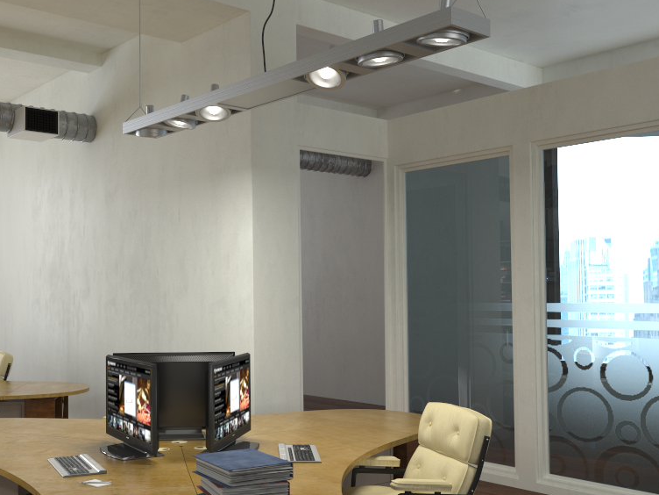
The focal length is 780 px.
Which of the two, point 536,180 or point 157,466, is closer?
point 157,466

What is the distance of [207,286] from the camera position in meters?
7.14

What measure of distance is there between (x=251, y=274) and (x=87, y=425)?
6.52ft

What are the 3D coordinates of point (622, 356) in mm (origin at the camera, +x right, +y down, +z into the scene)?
(2247, 853, 6387)

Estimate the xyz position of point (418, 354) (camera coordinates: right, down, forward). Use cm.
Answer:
(85, 104, 776)

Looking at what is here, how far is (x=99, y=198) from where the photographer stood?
8.65m

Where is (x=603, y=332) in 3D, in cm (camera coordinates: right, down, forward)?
(214, 68, 650)

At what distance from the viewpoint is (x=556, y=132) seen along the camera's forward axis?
6756 mm

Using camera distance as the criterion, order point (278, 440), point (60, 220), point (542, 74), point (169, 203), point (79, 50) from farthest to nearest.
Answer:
point (542, 74) → point (60, 220) → point (79, 50) → point (169, 203) → point (278, 440)

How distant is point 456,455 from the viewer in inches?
174

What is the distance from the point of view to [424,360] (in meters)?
7.70

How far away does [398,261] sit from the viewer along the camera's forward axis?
7.90 metres

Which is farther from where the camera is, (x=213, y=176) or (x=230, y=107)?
(x=213, y=176)

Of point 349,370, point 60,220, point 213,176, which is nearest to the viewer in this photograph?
point 213,176

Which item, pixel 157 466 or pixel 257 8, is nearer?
pixel 157 466

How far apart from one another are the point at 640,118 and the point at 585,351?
6.10 feet

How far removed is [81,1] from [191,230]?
227cm

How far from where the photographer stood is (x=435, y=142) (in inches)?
299

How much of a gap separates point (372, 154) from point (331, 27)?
1279 mm

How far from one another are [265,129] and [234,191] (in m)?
0.61

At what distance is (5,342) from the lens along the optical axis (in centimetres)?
1050

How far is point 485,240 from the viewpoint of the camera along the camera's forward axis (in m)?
7.28

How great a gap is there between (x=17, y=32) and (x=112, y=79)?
1.13m
